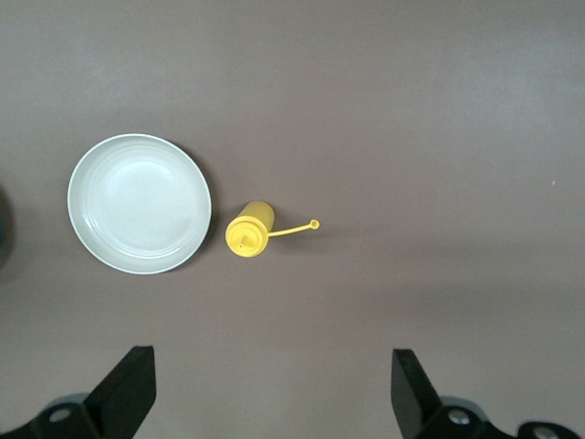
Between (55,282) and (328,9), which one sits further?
(55,282)

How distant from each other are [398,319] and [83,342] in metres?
0.488

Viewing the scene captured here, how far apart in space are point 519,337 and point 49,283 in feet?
2.390

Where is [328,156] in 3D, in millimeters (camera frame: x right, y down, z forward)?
(52, -90, 579)

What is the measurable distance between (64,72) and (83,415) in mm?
576

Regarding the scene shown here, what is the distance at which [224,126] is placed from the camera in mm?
572

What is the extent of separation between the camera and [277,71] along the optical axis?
1.830ft

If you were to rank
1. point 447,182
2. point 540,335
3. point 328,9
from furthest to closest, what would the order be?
point 540,335
point 447,182
point 328,9

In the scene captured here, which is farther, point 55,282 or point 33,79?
point 55,282

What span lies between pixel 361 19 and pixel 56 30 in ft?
1.361

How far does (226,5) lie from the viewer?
54.1cm

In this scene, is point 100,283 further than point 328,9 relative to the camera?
Yes

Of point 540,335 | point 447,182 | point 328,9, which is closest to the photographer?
point 328,9

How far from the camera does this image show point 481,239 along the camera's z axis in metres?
0.601

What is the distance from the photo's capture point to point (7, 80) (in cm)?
56.1

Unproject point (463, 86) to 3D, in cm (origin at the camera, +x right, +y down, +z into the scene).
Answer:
(24.2, -18.8, 56.0)

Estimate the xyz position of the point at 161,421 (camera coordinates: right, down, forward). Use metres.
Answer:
(-0.209, 0.325, 0.659)

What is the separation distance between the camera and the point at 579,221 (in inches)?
23.47

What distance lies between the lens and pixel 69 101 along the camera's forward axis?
0.566 m

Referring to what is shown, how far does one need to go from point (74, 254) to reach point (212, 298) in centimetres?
21.2

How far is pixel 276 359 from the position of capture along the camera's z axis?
0.638m

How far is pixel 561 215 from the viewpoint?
0.594 meters

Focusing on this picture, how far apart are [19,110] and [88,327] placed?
33.1cm
